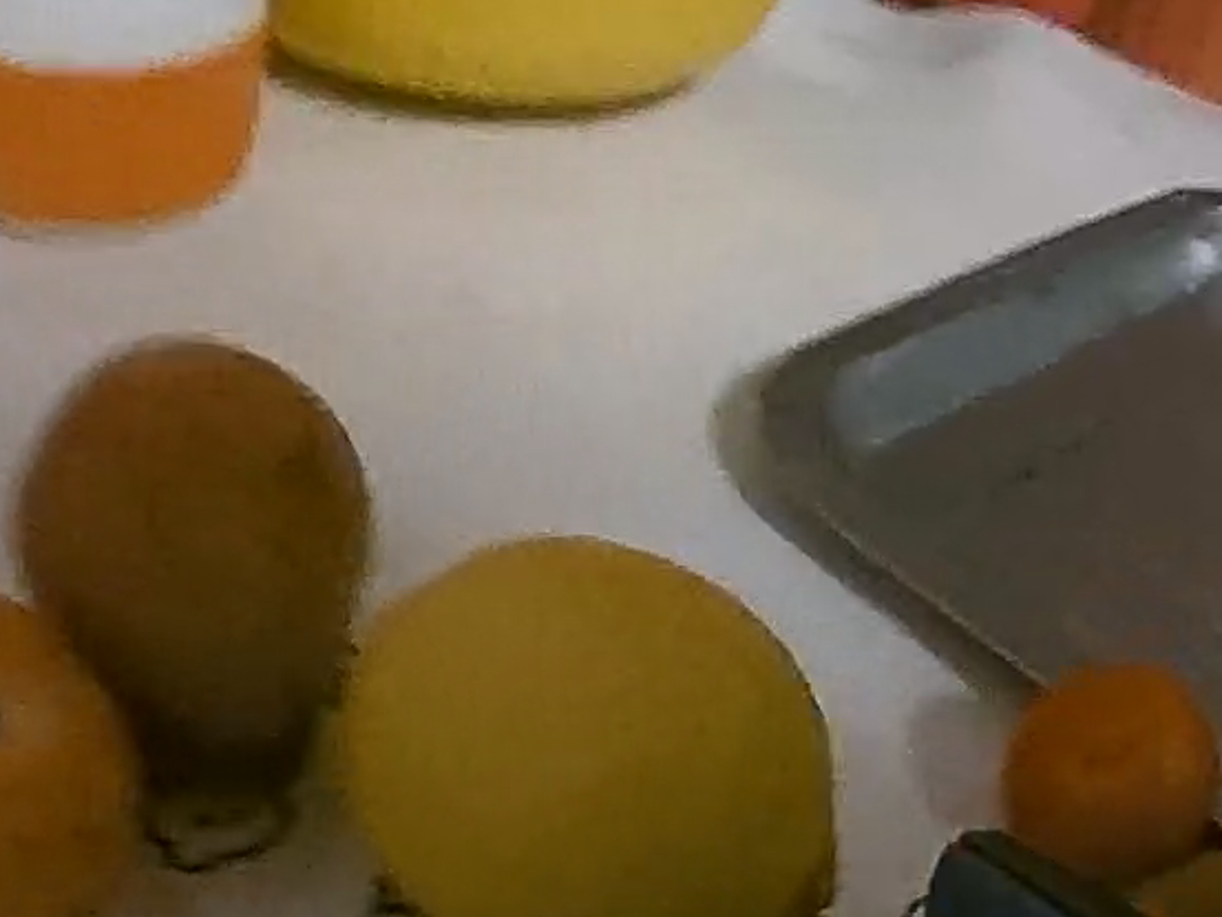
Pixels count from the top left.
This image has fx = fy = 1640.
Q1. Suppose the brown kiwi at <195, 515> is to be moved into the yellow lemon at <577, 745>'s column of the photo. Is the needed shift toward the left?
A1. No.

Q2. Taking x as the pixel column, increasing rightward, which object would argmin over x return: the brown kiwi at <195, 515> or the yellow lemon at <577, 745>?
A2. The brown kiwi.

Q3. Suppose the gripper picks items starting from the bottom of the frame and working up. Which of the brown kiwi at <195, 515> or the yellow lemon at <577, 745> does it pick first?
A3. The yellow lemon.

